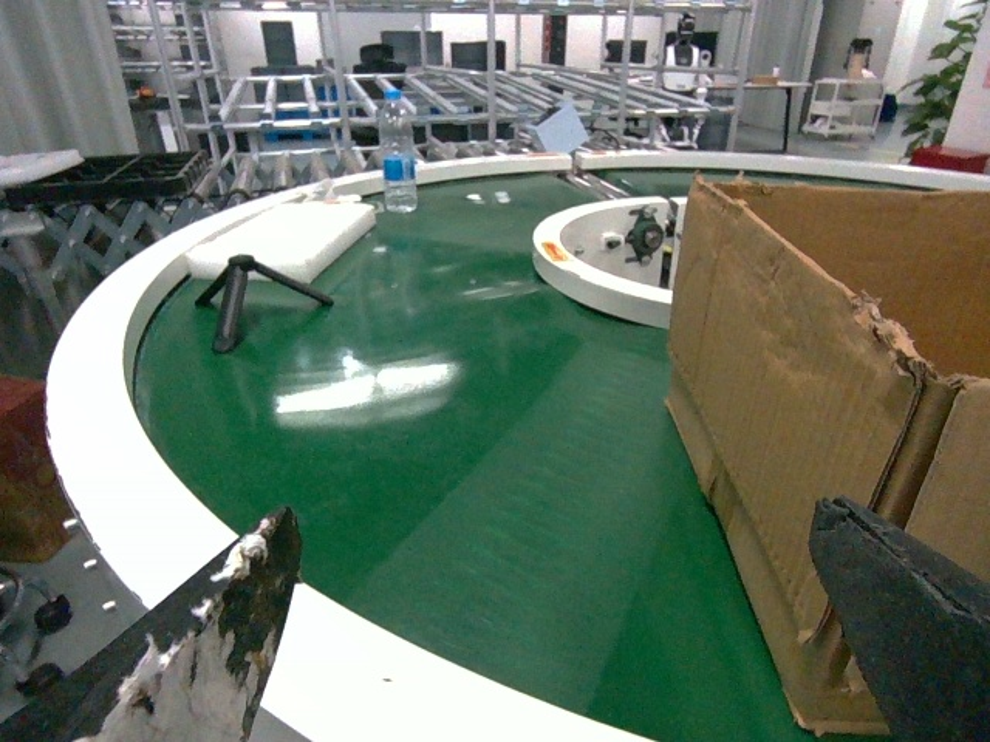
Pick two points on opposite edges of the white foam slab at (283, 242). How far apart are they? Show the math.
True size ≈ 22.4 cm
Edges: (201, 242), (355, 242)
Apparent size = 355 − 201 = 154 px
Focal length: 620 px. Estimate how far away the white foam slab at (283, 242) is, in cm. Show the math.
Depth = focal length × true size / apparent size = 620 × 22.4 / 154 = 90.2 cm
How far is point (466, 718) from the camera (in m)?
0.266
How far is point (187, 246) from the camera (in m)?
0.878
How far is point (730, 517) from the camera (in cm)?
39.7
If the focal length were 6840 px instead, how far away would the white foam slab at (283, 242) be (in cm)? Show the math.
Depth = focal length × true size / apparent size = 6840 × 22.4 / 154 = 994.9 cm
